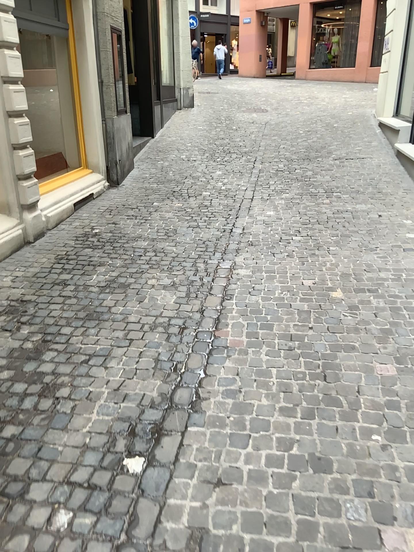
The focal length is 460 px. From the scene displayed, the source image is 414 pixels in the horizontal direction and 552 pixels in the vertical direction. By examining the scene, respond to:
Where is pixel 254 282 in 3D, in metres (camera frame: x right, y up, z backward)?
(0.39, -0.10, -3.70)

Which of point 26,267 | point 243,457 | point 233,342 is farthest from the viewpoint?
point 26,267

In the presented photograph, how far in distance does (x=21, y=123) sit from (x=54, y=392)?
2896 mm

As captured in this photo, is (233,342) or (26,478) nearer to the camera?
(26,478)

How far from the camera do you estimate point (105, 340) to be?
2904 mm

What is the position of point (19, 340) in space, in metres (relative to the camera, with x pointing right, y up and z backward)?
(-1.18, -0.45, -2.91)

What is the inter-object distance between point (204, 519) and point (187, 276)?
2295 millimetres

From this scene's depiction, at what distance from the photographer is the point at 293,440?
6.81 ft

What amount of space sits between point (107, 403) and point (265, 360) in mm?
926

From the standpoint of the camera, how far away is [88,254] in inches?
166

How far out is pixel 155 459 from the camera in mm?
2002

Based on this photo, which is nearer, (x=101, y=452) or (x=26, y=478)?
(x=26, y=478)

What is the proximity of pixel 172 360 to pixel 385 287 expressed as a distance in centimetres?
184

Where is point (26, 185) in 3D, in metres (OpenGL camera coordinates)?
(-1.74, 0.82, -4.44)

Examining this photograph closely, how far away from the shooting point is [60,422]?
221 cm

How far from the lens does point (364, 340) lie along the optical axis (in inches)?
112

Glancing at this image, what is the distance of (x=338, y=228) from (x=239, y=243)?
3.70 ft

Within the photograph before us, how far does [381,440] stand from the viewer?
2061mm

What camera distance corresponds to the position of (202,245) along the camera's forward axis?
4465mm

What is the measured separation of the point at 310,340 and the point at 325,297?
2.11ft

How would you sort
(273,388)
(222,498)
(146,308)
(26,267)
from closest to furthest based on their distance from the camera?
(222,498) < (273,388) < (146,308) < (26,267)

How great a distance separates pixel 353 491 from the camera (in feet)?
5.95

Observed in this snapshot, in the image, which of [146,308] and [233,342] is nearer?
[233,342]
